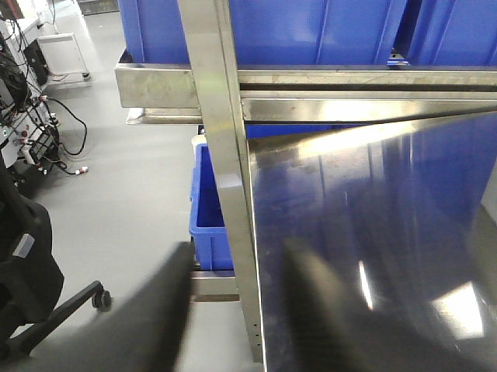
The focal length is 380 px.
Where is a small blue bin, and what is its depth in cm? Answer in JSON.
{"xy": [207, 230], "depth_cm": 88.9}
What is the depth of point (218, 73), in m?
0.558
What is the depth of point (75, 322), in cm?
129.8
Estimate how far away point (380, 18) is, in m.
0.619
